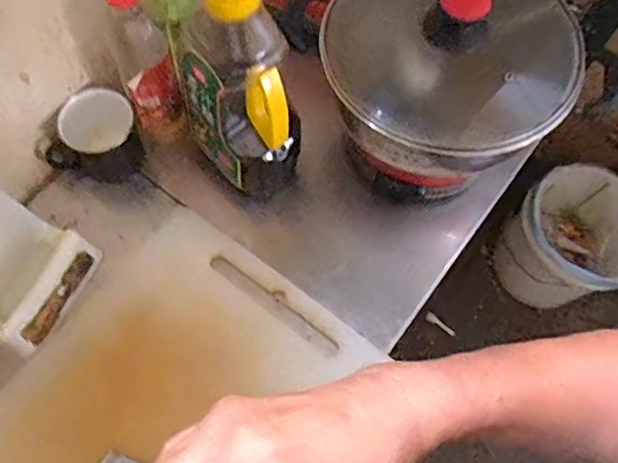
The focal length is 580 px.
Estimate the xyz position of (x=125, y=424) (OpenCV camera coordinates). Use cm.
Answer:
(-18.9, 19.9, 58.9)

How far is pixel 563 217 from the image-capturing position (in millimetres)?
1395

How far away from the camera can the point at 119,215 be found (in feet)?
2.261

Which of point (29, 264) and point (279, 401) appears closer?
point (279, 401)

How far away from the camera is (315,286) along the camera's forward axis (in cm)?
63.6

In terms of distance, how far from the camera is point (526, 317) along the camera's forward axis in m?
1.363

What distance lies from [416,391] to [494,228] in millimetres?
1089

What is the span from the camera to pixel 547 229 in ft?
4.696

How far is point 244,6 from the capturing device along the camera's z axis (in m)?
0.487

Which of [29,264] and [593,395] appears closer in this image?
[593,395]

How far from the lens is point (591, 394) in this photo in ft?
1.010

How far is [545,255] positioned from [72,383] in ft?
3.198

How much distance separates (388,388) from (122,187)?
53.6 centimetres

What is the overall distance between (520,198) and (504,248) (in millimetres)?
122

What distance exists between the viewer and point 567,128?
1.217m

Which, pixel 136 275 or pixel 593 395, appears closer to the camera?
pixel 593 395

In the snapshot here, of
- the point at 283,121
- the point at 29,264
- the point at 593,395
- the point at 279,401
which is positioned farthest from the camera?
the point at 29,264

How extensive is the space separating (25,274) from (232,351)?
24.2 centimetres

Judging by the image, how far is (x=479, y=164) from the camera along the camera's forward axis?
57.5 centimetres

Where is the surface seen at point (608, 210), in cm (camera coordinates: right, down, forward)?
(65.2, -4.6, 129.5)

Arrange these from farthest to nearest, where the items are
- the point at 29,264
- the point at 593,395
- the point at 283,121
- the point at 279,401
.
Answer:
the point at 29,264 → the point at 283,121 → the point at 593,395 → the point at 279,401

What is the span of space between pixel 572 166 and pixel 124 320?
1.023m

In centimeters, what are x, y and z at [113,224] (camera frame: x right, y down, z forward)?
(-23.4, -0.9, 68.3)
